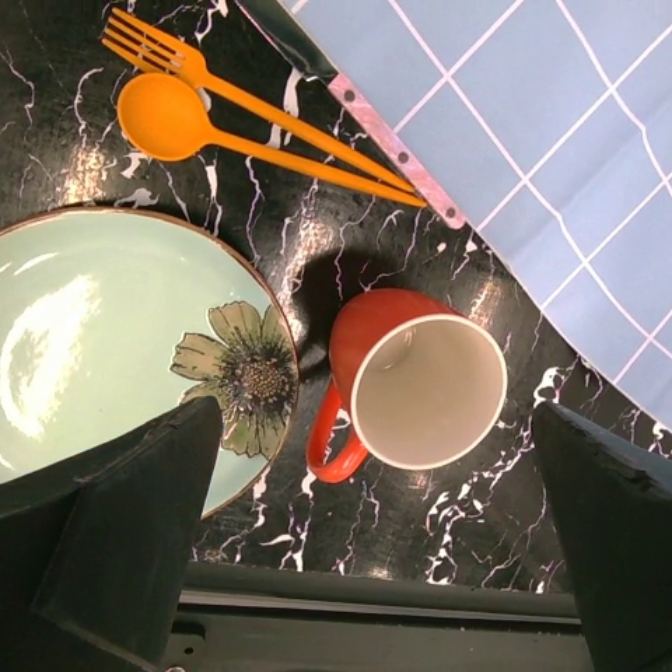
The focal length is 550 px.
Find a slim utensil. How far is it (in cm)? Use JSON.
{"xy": [387, 136], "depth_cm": 32.1}
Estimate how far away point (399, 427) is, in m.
0.299
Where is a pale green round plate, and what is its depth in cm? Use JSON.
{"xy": [76, 350], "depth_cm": 30.4}
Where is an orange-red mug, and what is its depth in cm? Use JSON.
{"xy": [424, 392], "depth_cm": 32.7}
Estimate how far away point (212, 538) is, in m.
0.375
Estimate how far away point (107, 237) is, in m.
0.279
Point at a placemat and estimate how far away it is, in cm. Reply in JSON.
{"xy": [606, 168], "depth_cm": 37.1}
